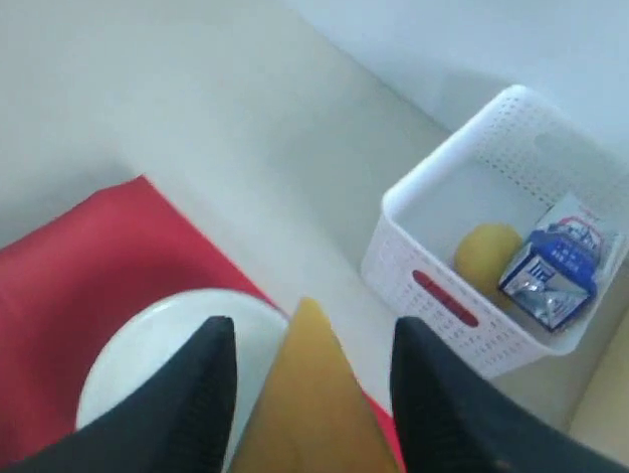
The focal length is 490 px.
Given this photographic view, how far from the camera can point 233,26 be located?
0.538 metres

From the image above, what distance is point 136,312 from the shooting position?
13.34 inches

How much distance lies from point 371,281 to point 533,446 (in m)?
0.319

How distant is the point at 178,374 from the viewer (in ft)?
0.285

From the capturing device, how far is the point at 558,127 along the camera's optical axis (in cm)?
43.1

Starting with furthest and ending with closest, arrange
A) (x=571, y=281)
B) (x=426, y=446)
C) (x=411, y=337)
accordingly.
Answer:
1. (x=571, y=281)
2. (x=411, y=337)
3. (x=426, y=446)

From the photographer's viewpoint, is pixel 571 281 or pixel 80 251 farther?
pixel 80 251

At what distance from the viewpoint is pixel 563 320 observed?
12.39 inches

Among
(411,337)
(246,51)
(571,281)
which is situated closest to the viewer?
(411,337)

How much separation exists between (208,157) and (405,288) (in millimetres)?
206

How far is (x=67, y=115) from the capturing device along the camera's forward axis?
0.428 metres

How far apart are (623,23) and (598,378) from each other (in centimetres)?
26.1

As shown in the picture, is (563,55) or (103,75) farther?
(103,75)

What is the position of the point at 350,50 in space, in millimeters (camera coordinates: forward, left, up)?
(547, -40, 207)

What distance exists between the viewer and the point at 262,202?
420mm

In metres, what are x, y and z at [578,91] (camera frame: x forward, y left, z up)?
(0.411, -0.218, 0.121)

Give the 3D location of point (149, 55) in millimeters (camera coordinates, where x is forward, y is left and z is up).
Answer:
(488, 164, 180)

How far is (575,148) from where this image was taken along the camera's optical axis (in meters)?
0.432

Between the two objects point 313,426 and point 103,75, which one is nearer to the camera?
point 313,426

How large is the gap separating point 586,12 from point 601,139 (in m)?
0.106

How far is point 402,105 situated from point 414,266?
25.1 centimetres

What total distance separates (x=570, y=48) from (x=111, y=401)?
414 mm

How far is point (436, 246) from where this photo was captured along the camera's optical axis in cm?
42.7
